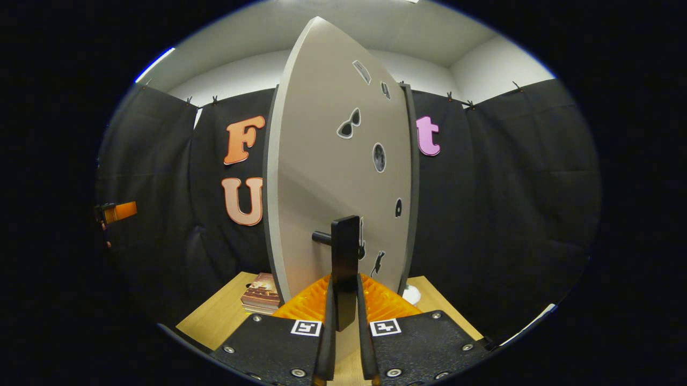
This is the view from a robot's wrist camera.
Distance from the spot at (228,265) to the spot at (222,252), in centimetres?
11.5 centimetres
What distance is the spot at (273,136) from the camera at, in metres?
0.128 metres
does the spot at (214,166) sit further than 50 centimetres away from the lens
yes
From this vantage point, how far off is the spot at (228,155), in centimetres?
85.9 centimetres
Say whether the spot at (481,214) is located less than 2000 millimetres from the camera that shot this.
yes
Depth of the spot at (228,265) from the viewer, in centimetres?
90.1 centimetres
